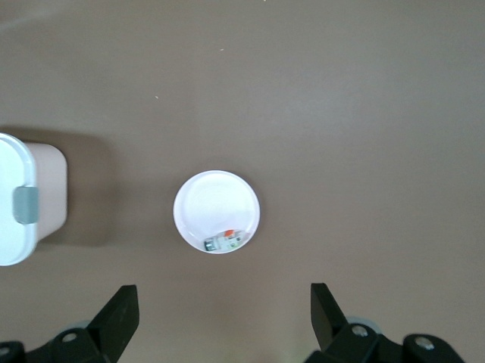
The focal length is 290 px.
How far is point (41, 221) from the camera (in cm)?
55.2
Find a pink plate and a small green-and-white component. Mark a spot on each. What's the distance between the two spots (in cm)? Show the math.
Pink plate: pixel (216, 200), depth ≈ 64.0 cm
Small green-and-white component: pixel (225, 241), depth ≈ 62.1 cm
Difference in the image plane ≈ 8.8 cm
Depth difference = 64.0 - 62.1 = 1.9 cm
Straight-line distance = √(difference in the image plane² + depth difference²) = √(8.8² + 1.9²) = 9.0 cm
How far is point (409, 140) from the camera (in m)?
0.61
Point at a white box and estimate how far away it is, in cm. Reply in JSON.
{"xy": [15, 200], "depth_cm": 48.8}
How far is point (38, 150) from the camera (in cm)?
55.6
